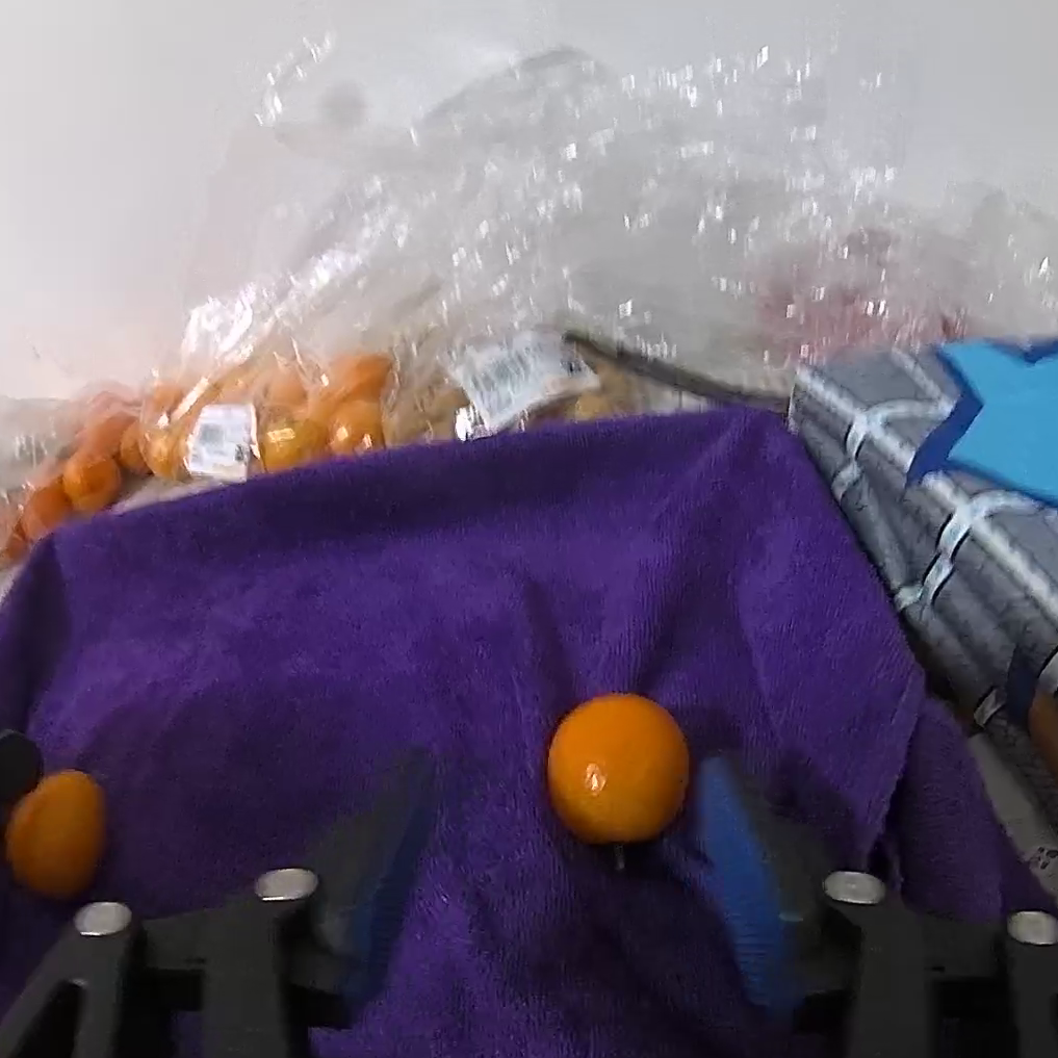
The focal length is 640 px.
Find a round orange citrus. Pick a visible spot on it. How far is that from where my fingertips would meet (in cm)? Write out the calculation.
Where the fingertips would meet: pixel (574, 777), depth: about 12.9 cm
Round orange citrus: pixel (618, 769), depth: about 12.9 cm
Forward = object depth - fingertip depth = 12.9 - 12.9 = 0.0 cm
Right of the fingertips: about 0.9 cm
Down from the fingertips: about -0.2 cm
Total distance = sqrt(forward^2 + right^2 + down^2) = sqrt(0.0^2 + 0.9^2 + (-0.2)^2) = 0.9 cm
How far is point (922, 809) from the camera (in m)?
0.11
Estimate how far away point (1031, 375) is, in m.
0.19
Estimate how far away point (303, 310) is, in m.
0.31
